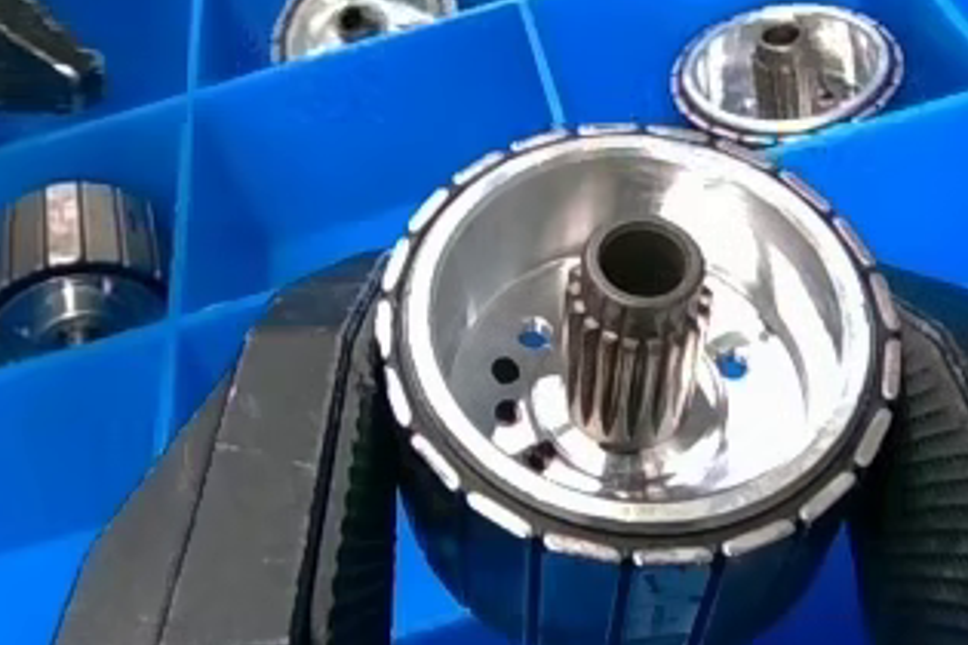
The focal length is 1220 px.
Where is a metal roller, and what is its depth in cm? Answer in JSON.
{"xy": [637, 333], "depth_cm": 7.6}
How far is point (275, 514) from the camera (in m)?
0.066
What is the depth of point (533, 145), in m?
0.090
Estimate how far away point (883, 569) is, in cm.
8.4
